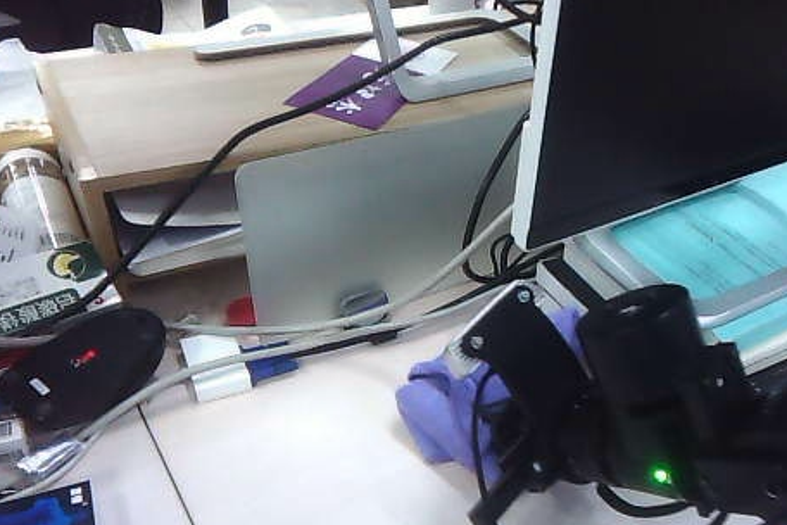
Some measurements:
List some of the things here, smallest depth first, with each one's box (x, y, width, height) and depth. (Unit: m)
gray laptop: [236, 107, 285, 218]; 0.585 m
purple card: [285, 55, 121, 75]; 0.659 m

